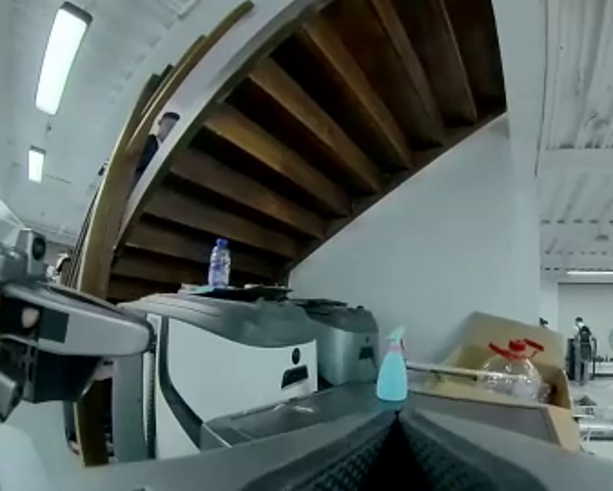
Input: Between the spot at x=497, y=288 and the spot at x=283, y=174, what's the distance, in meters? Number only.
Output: 1.46
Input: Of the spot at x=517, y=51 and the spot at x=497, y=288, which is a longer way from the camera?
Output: spot at x=497, y=288
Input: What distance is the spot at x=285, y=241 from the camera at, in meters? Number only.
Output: 2.18
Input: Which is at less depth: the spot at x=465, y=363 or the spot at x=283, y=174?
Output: spot at x=465, y=363
